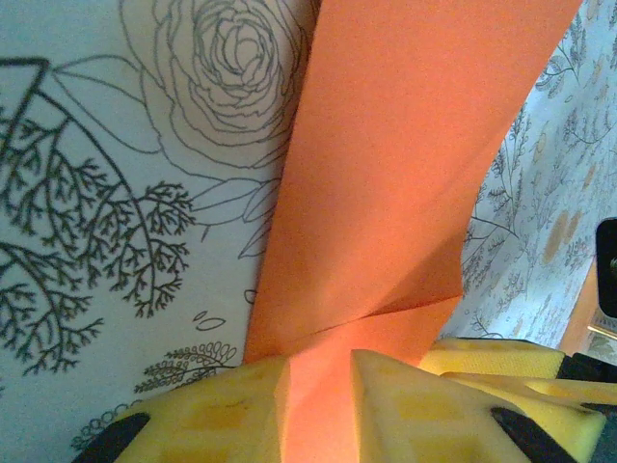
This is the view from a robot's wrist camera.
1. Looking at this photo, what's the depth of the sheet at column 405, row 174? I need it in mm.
100 mm.
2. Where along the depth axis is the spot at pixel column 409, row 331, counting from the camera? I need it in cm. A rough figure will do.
13 cm.
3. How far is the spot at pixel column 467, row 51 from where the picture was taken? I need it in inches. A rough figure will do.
4 in.
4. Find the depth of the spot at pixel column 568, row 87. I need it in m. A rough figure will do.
0.17 m.
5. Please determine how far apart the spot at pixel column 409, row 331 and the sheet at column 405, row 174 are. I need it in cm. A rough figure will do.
6 cm.
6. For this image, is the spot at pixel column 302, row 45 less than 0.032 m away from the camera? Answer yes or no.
No.
